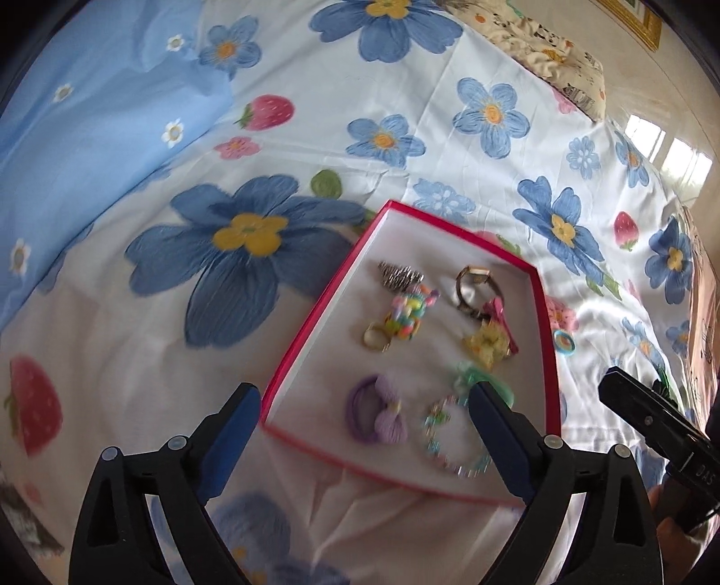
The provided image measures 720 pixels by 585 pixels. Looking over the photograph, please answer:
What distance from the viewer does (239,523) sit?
0.117m

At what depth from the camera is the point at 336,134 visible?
16.99 inches

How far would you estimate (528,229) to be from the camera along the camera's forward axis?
0.436 meters

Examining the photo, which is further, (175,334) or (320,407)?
(175,334)

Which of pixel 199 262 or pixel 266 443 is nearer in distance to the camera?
pixel 266 443

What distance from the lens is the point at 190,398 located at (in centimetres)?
16.4

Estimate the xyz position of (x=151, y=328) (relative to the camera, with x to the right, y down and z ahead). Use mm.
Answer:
(-184, 18, 188)

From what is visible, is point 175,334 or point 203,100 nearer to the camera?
point 175,334

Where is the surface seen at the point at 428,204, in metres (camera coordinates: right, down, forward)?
(0.100, -0.165, 0.410)

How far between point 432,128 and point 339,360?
47.0cm

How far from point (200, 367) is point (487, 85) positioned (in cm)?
62.4

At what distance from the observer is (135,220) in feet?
0.800

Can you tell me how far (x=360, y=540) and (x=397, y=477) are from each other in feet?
0.158

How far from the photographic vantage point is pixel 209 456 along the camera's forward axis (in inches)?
2.45

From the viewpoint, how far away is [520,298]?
29.6cm

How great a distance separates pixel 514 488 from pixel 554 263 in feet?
1.500

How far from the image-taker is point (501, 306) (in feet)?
0.811
